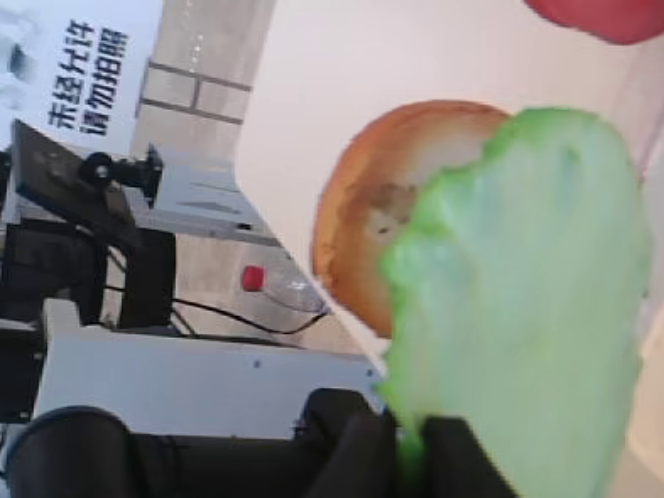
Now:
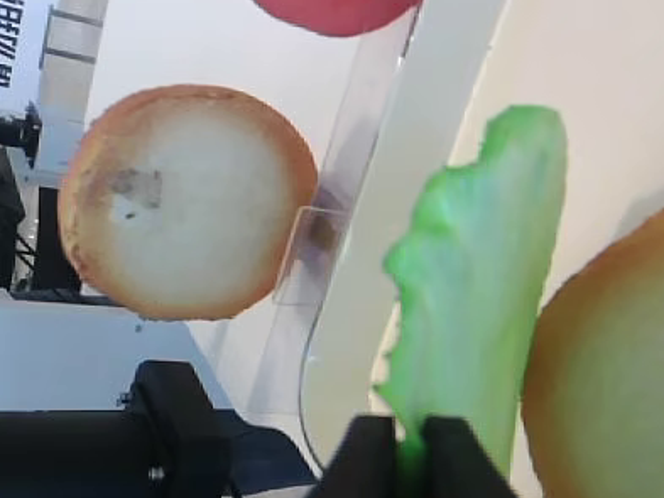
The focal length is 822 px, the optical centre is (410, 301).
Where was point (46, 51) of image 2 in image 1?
[141, 101]
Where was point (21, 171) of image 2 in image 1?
[139, 211]
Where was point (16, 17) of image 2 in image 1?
[115, 69]
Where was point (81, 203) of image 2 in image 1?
[343, 217]
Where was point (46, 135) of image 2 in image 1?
[167, 176]
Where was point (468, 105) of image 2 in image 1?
out of view
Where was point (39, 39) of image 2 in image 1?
[136, 89]
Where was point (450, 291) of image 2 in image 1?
moved
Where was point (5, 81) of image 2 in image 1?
[102, 130]
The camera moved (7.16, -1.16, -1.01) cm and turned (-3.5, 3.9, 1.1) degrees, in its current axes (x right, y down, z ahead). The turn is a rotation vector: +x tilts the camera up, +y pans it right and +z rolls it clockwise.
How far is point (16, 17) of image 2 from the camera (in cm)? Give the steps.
Match in image 1: (115, 69)
Lens distortion: small
Without the rotation = (115, 69) rotated by (3.5, -3.9, -1.1) degrees = (38, 13)
Disparity in x = 38 − 16 = 22 px
Pixels from centre = 38 − 410 = -372 px
Depth = (focal length × move right − pixels from centre × move ahead) ÷ disparity = (822 × 7.16 − (-372) × (-1.01)) ÷ 22 = (5885.52 − 375.72) ÷ 22 = 5509.8 ÷ 22 = 250.4 cm
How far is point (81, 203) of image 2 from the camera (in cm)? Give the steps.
Match in image 1: (343, 217)
Lens distortion: small
Without the rotation = (343, 217) rotated by (3.5, -3.9, -1.1) degrees = (283, 167)
Disparity in x = 283 − 81 = 202 px
Pixels from centre = 283 − 410 = -127 px
Depth = (focal length × move right − pixels from centre × move ahead) ÷ disparity = (822 × 7.16 − (-127) × (-1.01)) ÷ 202 = (5885.52 − 128.27) ÷ 202 = 5757.25 ÷ 202 = 28.5 cm
